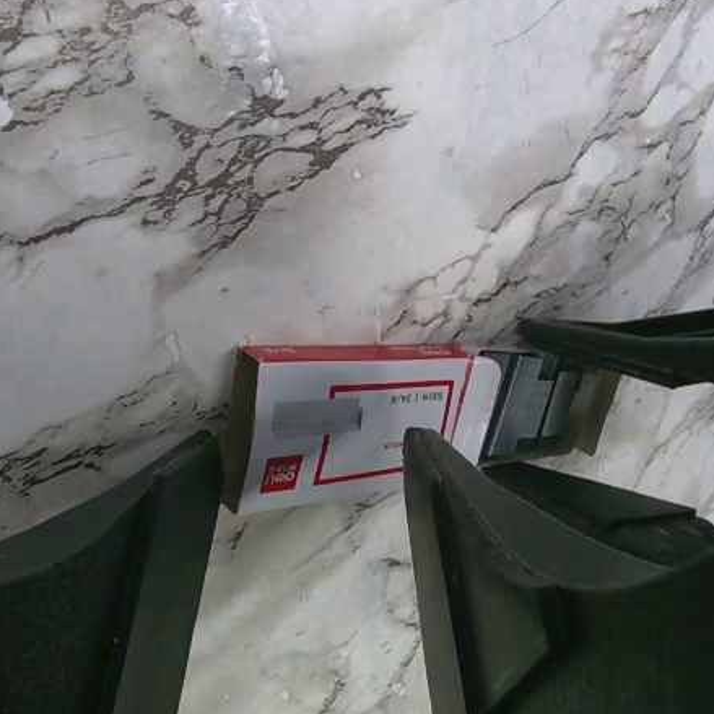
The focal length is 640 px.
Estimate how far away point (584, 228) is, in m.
0.209
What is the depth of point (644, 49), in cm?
19.9
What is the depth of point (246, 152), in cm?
13.3
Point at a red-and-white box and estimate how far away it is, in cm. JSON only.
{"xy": [322, 415], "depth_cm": 15.2}
